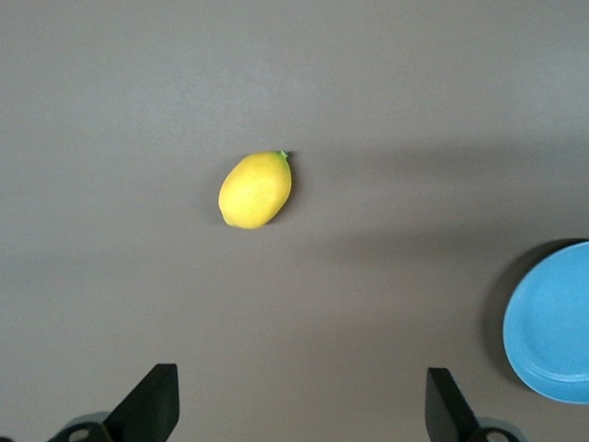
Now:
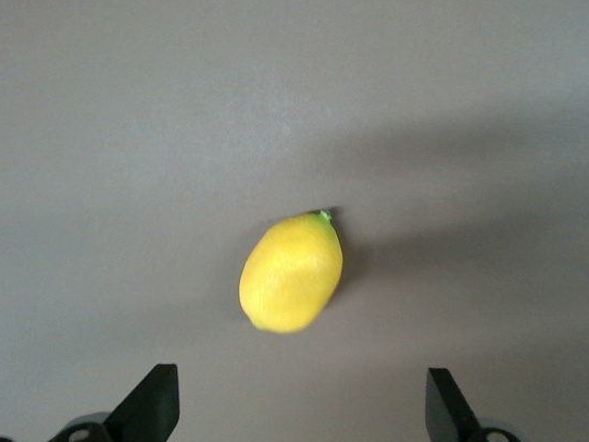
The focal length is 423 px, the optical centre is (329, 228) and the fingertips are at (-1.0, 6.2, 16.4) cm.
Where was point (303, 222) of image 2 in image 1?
[268, 155]
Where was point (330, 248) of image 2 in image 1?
[284, 174]
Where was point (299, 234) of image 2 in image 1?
[264, 162]
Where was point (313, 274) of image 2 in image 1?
[270, 189]
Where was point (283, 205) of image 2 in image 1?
[256, 145]
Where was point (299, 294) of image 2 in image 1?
[259, 200]
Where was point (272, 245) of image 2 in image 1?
[246, 166]
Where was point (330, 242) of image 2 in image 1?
[284, 170]
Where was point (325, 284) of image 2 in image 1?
[277, 196]
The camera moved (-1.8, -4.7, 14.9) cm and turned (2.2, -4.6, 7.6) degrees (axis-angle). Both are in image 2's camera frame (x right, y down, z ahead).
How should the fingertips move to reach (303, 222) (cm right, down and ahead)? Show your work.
Match in image 1: (268, 155)
Lens distortion: small
Corrected for the turn = (268, 155) rotated by (-2.2, 4.6, -7.6) degrees = (295, 178)
Disparity in y = 178 - 222 = -44 px
Pixels from centre = 178 - 228 = -50 px
Depth = (focal length × move down - pixels from centre × move ahead) / disparity = (423 × (-4.7) - (-50) × 14.9) / (-44) = (-1988.1 - (-745)) / (-44) = -1243.1 / (-44) = 28.3 cm
Right of the camera = (x - centre x) × depth / focal length = (303 - 329) × 28.3 / 423 = -1.7 cm
Down from the camera = (y - centre y) × depth / focal length = (222 - 228) × 28.3 / 423 = -0.4 cm
Offset = (right, down, depth) - fingertips = (-1.7, -0.4, 28.3) - (-1.0, 6.2, 16.4) = (-0.7, -6.6, 11.9) cm
Between the fingers? no
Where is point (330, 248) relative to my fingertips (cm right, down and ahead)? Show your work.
Match in image 1: (284, 174)
Lens distortion: small
Corrected for the turn = (284, 174) rotated by (-2.2, 4.6, -7.6) degrees = (313, 195)
Disparity in y = 195 - 248 = -53 px
Pixels from centre = 195 - 228 = -33 px
Depth = (focal length × move down - pixels from centre × move ahead) / disparity = (423 × (-4.7) - (-33) × 14.9) / (-53) = (-1988.1 - (-491.7)) / (-53) = -1496.4 / (-53) = 28.2 cm
Right of the camera = (x - centre x) × depth / focal length = (330 - 329) × 28.2 / 423 = 0.1 cm
Down from the camera = (y - centre y) × depth / focal length = (248 - 228) × 28.2 / 423 = 1.3 cm
Offset = (right, down, depth) - fingertips = (0.1, 1.3, 28.2) - (-1.0, 6.2, 16.4) = (1.1, -4.9, 11.8) cm
Between the fingers? no
